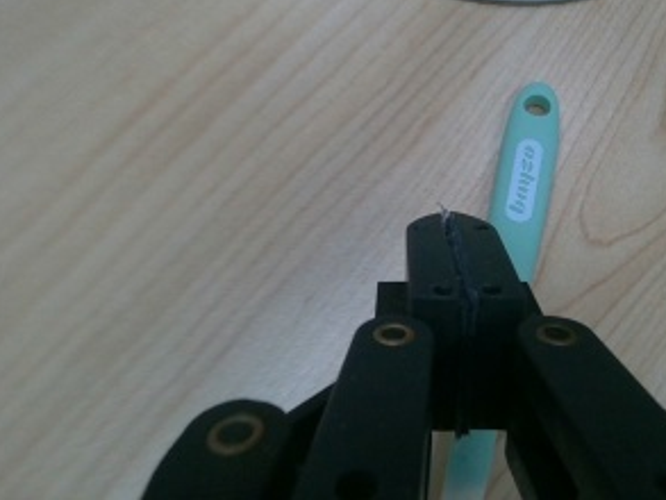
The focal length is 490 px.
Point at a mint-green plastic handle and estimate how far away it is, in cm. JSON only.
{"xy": [530, 139], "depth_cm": 13.8}
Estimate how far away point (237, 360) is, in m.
0.128
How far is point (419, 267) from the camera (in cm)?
8.7
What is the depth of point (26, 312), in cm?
13.6
